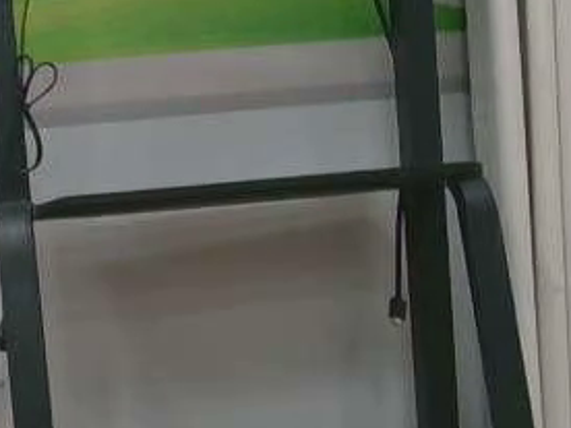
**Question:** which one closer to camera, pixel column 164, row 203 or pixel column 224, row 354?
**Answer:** pixel column 164, row 203

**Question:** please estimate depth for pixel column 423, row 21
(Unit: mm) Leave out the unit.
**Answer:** 856

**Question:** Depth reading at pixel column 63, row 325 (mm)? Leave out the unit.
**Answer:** 820

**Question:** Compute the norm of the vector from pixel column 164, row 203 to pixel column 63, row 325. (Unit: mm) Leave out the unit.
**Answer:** 281

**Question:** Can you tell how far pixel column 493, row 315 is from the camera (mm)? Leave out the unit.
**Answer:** 754

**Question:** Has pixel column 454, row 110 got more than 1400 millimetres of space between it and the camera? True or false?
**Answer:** False

